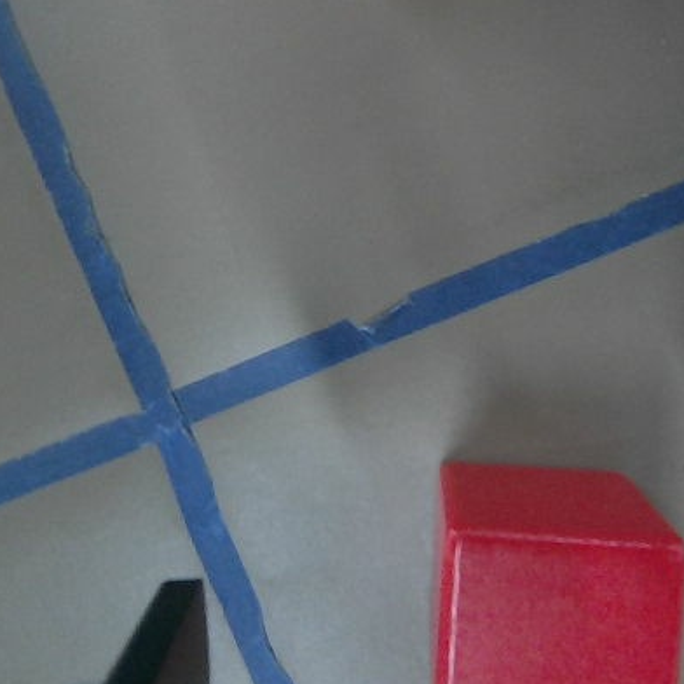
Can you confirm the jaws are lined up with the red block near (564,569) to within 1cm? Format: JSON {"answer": false}
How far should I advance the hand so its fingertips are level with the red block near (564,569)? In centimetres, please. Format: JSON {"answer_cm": 0.6}
